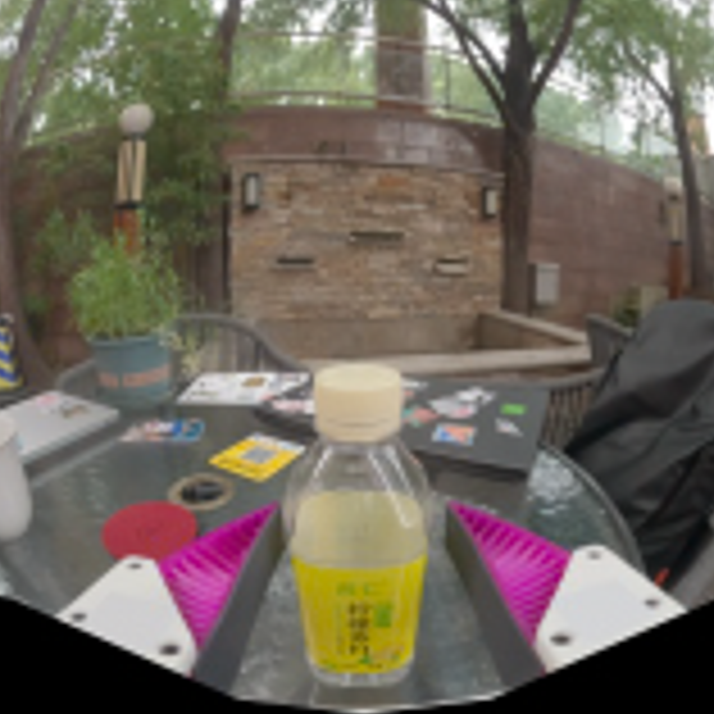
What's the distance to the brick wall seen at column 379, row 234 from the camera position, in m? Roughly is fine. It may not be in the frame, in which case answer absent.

3.4

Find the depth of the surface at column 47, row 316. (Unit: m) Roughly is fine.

2.7

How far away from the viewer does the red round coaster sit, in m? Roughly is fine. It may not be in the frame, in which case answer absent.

0.3

